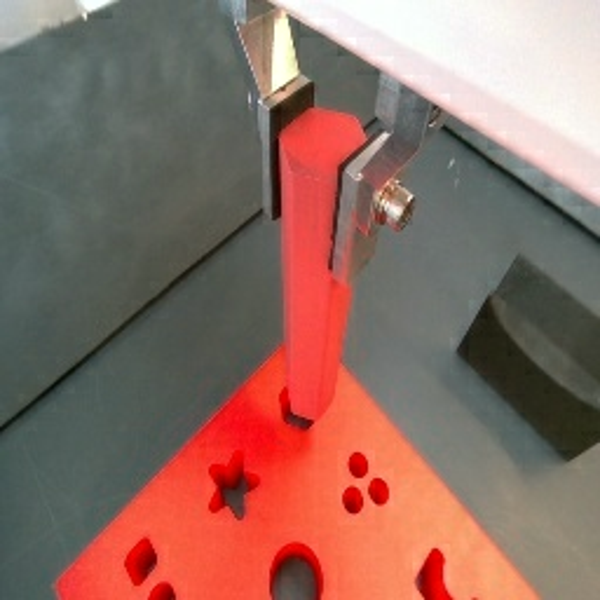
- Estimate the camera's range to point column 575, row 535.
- ~30.0 centimeters
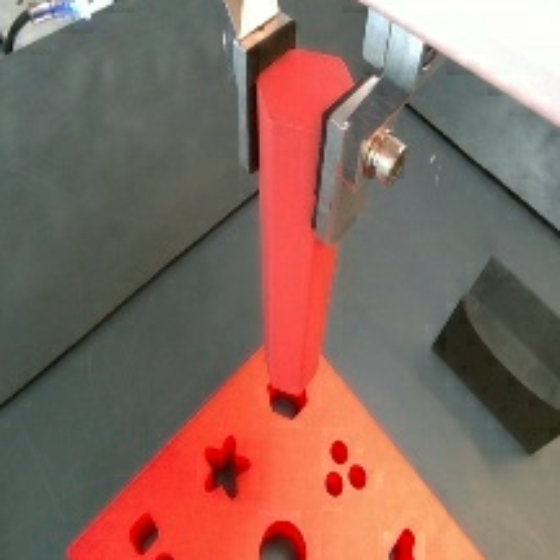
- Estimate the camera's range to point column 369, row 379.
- ~42.3 centimeters
